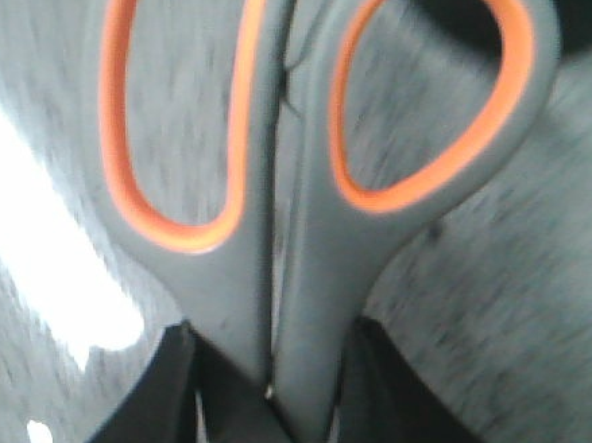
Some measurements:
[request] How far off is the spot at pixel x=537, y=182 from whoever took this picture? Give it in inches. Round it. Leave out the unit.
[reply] 8
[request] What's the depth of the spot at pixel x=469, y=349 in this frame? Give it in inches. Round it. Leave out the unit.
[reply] 7
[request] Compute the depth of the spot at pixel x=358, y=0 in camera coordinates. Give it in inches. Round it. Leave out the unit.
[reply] 4
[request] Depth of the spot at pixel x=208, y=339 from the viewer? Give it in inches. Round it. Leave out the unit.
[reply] 4
